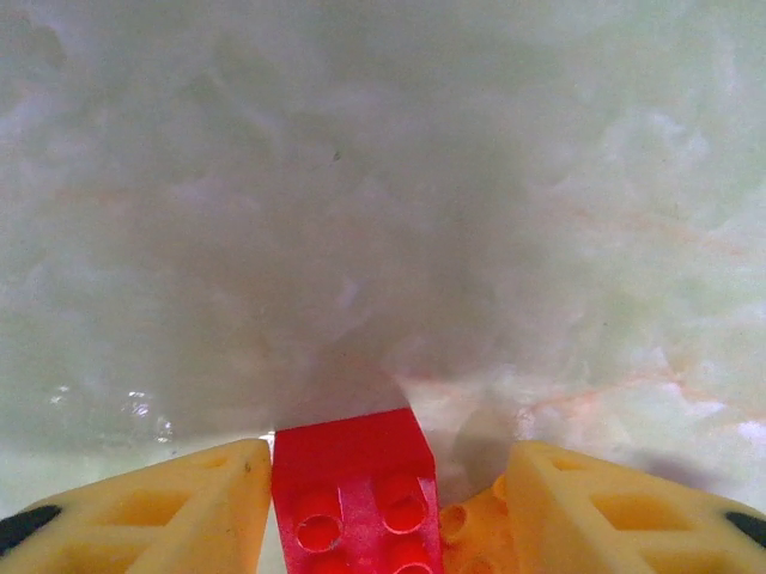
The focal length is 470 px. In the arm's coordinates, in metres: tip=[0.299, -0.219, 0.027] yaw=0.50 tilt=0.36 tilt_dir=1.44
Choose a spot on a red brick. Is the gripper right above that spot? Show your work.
Red brick: at (353, 478)
Going straight down, the gripper lands at: (388, 433)
Gap right in the picture ~ -0.009 m
Gap up in the picture ~ -0.004 m
Picture right, in the arm's axes = (cos(yaw), sin(yaw)) = (cos(0.50), sin(0.50)) = (0.878, 0.479)
Picture up, in the arm's axes = (-sin(yaw), cos(yaw)) = (-0.479, 0.878)
Move = gap right * picture right + gap up * picture up = -0.009 * (0.878, 0.479) + (-0.004) * (-0.479, 0.878) = (-0.006, -0.008) m
Goal = tip + move = (0.299, -0.219) + (-0.006, -0.008) = (0.293, -0.227) m
Length of the move = sqrt((-0.006)**2 + (-0.008)**2) = 0.010 m
Lined up (within 0.02 m)? 0.010 < 0.02, so yes
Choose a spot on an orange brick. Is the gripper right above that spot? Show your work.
Orange brick: at (467, 532)
Going straight down, the gripper lands at: (388, 433)
Gap right in the picture ~ 0.019 m
Gap up in the picture ~ -0.028 m
Picture right, in the arm's axes = (cos(yaw), sin(yaw)) = (cos(0.50), sin(0.50)) = (0.878, 0.479)
Picture up, in the arm's axes = (-sin(yaw), cos(yaw)) = (-0.479, 0.878)
Move = gap right * picture right + gap up * picture up = 0.019 * (0.878, 0.479) + (-0.028) * (-0.479, 0.878) = (0.030, -0.015) m
Goal = tip + move = (0.299, -0.219) + (0.030, -0.015) = (0.329, -0.234) m
Length of the move = sqrt(0.030**2 + (-0.015)**2) = 0.034 m
Lined up (within 0.02 m)? 0.034 >= 0.02, so no
